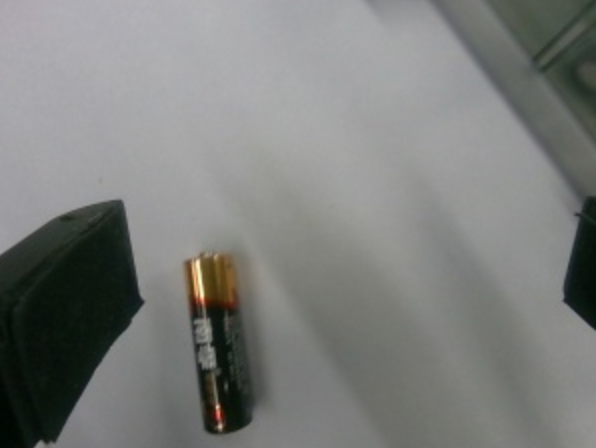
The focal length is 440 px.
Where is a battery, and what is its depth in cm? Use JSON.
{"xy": [221, 343], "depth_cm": 11.9}
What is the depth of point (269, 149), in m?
0.14
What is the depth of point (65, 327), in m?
0.07
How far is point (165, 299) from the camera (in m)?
0.13
